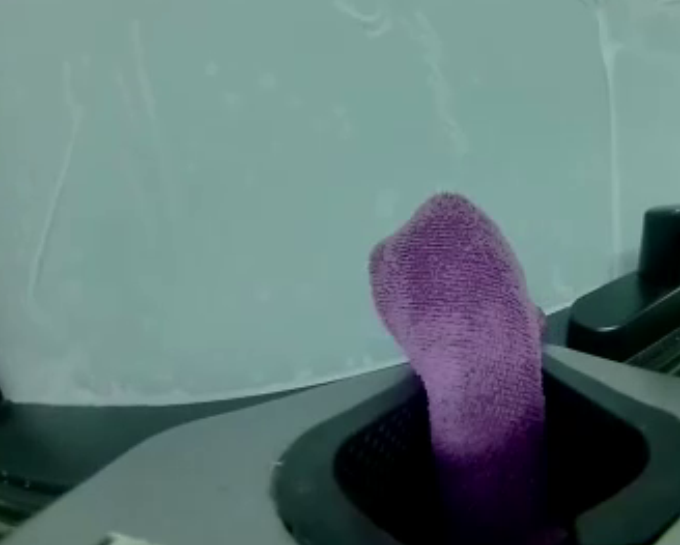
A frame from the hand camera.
More than 4.5cm between the camera and the frosted pane located at column 357, row 9? Answer yes or no. yes
What's the z-distance of the cloth located at column 463, row 330 from the camera? approximately 8.1cm
Please verify whether the lens is less than 4.8cm from the surface at column 498, row 104. Answer yes or no. no
what depth is the surface at column 417, row 378 at approximately 9.0cm
Of the surface at column 587, row 170 and the surface at column 502, row 336, which sits deeper in the scene? the surface at column 587, row 170
What's the depth of the surface at column 258, row 133 in this frame? approximately 12.0cm
How long would a straight line from the frosted pane located at column 357, row 9 to the cloth located at column 463, row 330 be? approximately 12.3cm
depth of the surface at column 181, row 92 approximately 11.4cm
